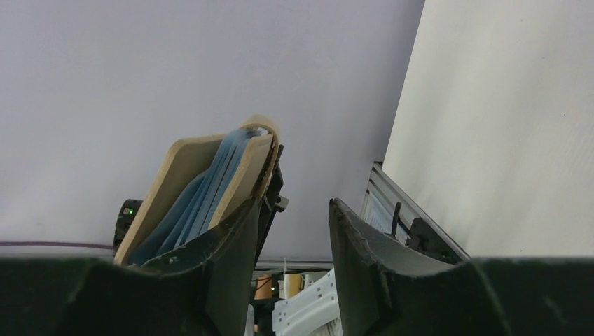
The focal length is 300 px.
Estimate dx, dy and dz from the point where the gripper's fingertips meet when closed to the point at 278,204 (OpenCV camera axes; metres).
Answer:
(-0.013, 0.013, 0.104)

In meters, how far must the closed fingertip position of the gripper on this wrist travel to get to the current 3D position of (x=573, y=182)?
0.298

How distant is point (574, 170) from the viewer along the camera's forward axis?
28.5cm

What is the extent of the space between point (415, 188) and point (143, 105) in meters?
0.536

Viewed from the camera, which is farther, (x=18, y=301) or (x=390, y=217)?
(x=390, y=217)

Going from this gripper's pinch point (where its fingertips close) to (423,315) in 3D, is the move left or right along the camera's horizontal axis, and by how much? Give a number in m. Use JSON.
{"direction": "right", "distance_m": 0.020}

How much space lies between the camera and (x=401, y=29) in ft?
1.957

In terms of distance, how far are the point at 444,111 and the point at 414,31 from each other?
8.85 inches

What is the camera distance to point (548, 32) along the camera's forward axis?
0.317 meters

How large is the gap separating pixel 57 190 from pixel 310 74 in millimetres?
579

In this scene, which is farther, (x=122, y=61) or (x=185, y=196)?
(x=122, y=61)

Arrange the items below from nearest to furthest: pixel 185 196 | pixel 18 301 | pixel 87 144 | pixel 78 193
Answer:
pixel 18 301 < pixel 185 196 < pixel 87 144 < pixel 78 193

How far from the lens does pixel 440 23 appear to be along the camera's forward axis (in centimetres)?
49.4

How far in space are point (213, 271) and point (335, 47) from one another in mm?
594

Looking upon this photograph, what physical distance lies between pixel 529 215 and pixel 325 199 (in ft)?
1.464

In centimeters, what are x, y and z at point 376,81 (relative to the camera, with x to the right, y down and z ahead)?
(17.0, -18.4, 63.4)

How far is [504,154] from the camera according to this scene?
361mm

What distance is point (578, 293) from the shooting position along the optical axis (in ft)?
0.104

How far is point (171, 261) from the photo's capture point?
0.074 metres

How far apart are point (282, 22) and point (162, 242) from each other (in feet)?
1.767

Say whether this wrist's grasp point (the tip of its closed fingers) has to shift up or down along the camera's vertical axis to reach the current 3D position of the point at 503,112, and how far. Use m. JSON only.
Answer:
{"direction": "up", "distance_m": 0.086}

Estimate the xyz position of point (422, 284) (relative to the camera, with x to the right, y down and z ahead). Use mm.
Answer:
(18, 17, 43)

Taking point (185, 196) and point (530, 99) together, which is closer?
point (185, 196)

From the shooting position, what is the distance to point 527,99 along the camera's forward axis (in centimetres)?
33.6

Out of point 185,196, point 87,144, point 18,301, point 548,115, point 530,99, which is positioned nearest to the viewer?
point 18,301

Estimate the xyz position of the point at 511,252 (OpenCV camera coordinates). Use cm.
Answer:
(24.8, 9.6, 34.4)

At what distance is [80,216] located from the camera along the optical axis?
65.9 cm
